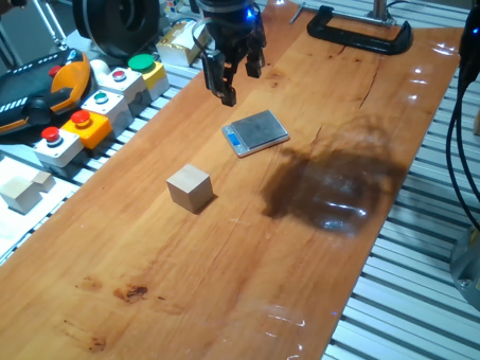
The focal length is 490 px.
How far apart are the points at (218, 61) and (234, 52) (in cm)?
4.4
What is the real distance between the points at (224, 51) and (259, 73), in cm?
12.4
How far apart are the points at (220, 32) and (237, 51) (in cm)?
4.6
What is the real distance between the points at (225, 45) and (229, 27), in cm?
3.3
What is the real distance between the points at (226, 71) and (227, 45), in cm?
4.4
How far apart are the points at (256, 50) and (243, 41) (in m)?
0.041
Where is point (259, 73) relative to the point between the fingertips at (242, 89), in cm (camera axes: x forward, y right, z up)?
1.5, 2.8, 3.1
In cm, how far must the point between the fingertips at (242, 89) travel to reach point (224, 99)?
5.9
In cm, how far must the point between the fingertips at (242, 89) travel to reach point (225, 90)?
6.7
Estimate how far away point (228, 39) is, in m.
0.734
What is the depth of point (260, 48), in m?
0.843
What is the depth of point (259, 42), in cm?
84.4
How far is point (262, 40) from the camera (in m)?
0.832
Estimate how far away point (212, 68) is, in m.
0.741
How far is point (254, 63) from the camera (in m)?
0.850
